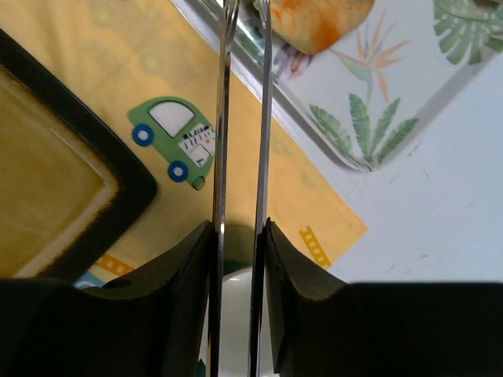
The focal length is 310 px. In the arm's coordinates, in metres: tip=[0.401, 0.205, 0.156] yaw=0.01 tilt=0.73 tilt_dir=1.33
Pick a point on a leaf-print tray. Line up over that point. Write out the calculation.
Leaf-print tray: pixel (364, 96)
Spot straight below the gripper: (212, 184)
Offset right in the picture ≈ 0.144 m
Offset up in the picture ≈ 0.083 m
Picture right, in the arm's axes = (cos(yaw), sin(yaw)) = (cos(0.01), sin(0.01)) = (1.000, 0.010)
Picture up, in the arm's axes = (-sin(yaw), cos(yaw)) = (-0.010, 1.000)
Move = offset right · picture right + offset up · picture up = 0.144 · (1.000, 0.010) + 0.083 · (-0.010, 1.000) = (0.143, 0.084) m
New position = tip + move = (0.401, 0.205) + (0.143, 0.084) = (0.544, 0.289) m
Distance to move = √(0.143² + 0.084²) = 0.166 m
Lined up to begin with (within 0.02 m)? 0.166 ≥ 0.02, so no
